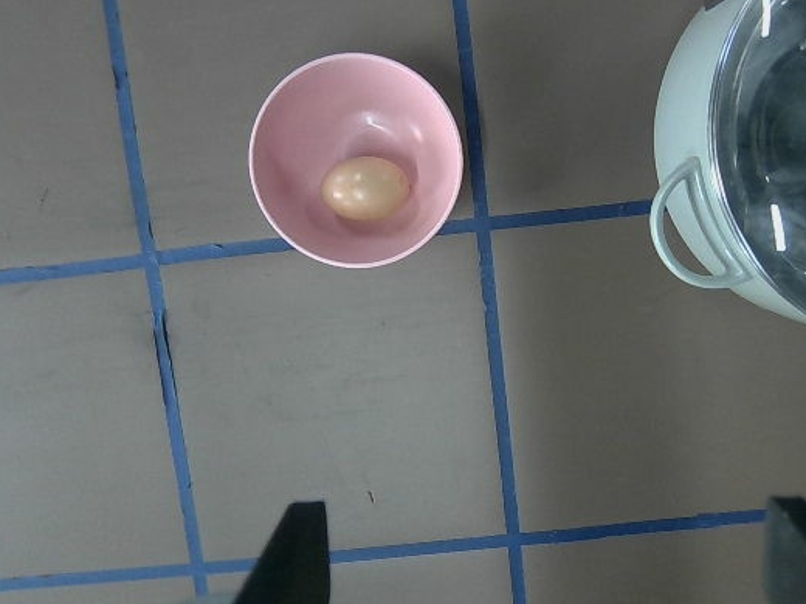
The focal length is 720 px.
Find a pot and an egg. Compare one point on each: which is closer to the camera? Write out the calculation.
Pot: pixel (687, 149), depth ≈ 40.1 cm
Egg: pixel (366, 188), depth ≈ 47.2 cm
Comparison: 40.1 < 47.2
Closer to the camera: pot
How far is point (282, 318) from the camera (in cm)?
51.9
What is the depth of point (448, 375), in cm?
52.2
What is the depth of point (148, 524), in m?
0.54
